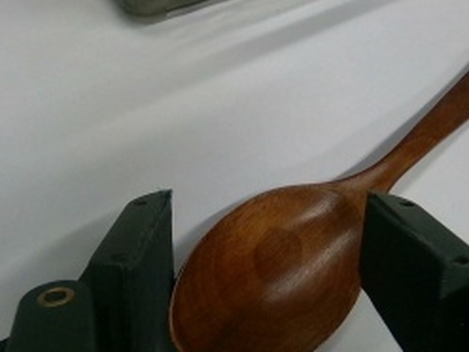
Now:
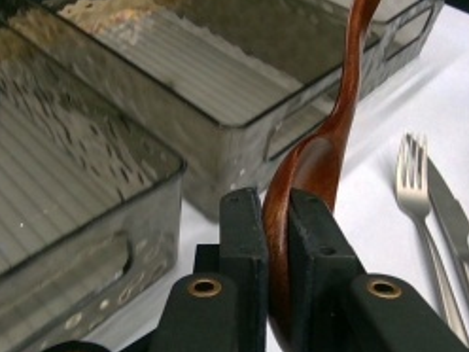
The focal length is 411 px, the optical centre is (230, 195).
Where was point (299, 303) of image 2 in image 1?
on the gripper
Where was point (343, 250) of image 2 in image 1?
on the gripper
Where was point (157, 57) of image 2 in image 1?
out of view
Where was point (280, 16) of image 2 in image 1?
out of view
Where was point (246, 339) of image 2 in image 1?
on the gripper
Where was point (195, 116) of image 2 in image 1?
out of view
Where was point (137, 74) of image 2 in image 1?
out of view
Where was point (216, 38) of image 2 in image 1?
out of view
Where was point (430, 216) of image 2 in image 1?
out of view
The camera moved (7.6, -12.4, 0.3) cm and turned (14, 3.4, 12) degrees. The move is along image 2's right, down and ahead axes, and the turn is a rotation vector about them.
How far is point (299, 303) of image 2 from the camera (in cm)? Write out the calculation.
Match in image 1: it moves with the camera, so can't triangulate
Estimated depth ~ 8.2 cm
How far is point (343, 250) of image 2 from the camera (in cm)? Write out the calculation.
Match in image 1: it moves with the camera, so can't triangulate
Estimated depth ~ 7.9 cm
